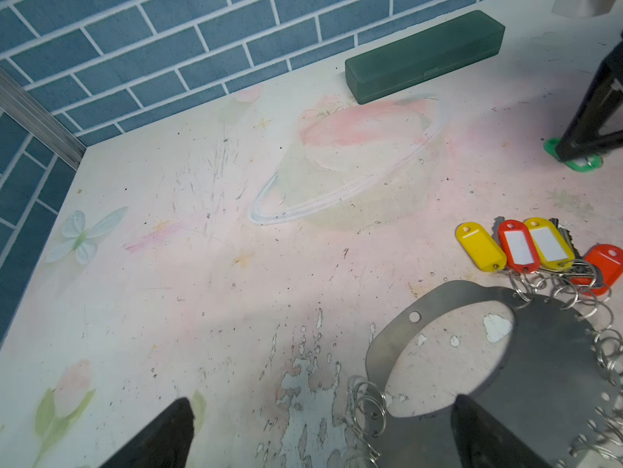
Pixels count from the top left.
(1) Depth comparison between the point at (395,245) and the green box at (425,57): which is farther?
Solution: The green box at (425,57)
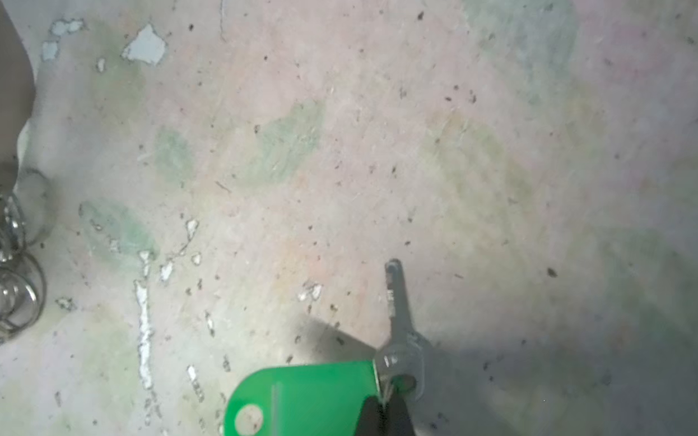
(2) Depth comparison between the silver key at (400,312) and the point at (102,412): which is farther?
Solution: The point at (102,412)
